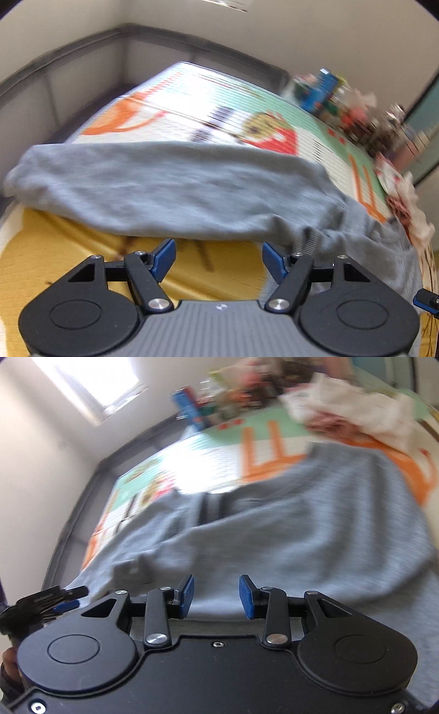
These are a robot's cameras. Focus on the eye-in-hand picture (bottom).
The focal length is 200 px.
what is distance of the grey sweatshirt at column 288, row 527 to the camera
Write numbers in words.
twenty-eight centimetres
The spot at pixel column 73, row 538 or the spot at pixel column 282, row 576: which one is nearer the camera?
the spot at pixel column 282, row 576
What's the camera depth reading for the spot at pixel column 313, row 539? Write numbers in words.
twenty-five centimetres
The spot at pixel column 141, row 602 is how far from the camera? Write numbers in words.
eight centimetres
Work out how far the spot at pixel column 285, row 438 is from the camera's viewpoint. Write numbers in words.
forty-two centimetres
